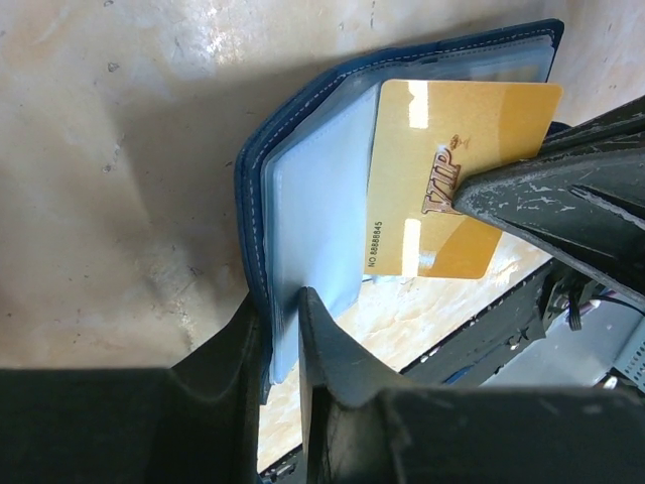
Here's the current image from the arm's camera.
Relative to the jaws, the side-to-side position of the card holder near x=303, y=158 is 6 mm to the right.
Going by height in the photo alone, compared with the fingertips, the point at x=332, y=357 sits lower.
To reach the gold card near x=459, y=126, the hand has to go right.
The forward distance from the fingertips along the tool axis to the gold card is 38 mm.
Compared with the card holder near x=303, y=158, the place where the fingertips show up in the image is lower.
